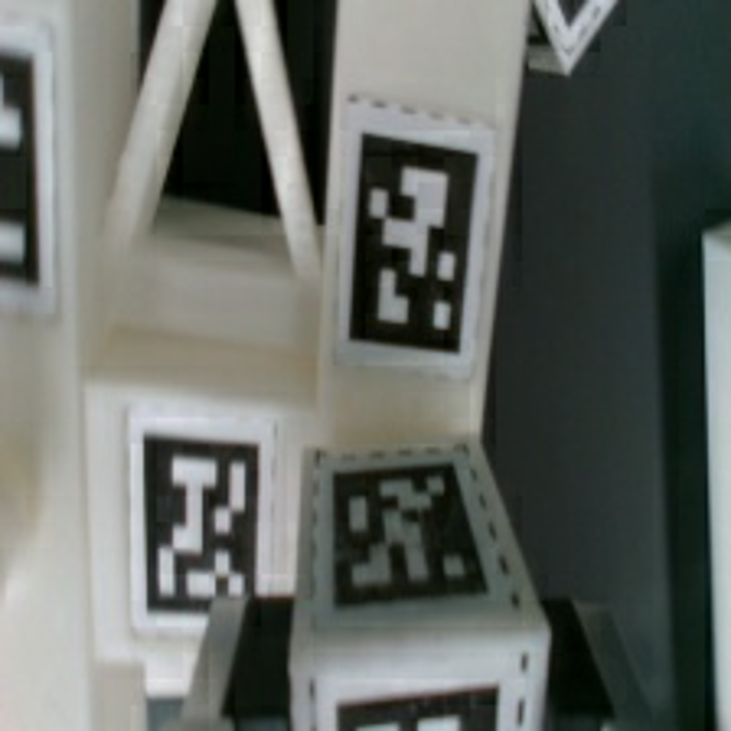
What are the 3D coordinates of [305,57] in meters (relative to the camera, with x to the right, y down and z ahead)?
(-0.022, -0.058, 0.175)

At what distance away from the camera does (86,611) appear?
89 millimetres

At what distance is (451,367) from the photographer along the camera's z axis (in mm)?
88

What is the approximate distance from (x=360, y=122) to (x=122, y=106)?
1.72 inches

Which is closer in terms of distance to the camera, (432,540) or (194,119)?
(432,540)

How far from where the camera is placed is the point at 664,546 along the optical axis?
0.218 meters

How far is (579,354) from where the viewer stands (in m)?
0.200

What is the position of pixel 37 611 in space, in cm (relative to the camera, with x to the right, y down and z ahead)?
(-5.7, 2.4, 8.8)

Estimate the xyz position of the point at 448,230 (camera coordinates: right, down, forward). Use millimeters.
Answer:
(13, -12, 84)

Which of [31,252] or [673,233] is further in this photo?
[673,233]

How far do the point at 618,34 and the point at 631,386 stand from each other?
76 mm

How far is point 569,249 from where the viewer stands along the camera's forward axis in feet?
0.633

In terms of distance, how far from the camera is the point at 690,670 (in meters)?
0.230

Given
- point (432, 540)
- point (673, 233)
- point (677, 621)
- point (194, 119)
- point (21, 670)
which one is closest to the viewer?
point (432, 540)

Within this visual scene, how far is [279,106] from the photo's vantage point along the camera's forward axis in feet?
0.284

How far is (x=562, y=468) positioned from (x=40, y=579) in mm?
179

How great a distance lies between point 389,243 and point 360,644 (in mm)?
39

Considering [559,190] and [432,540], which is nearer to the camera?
[432,540]

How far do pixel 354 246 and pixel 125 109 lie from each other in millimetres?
44

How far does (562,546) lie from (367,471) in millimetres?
160

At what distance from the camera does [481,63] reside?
8.0 cm

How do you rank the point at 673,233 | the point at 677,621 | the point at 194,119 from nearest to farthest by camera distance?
the point at 194,119 → the point at 673,233 → the point at 677,621

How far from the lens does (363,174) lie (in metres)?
0.081
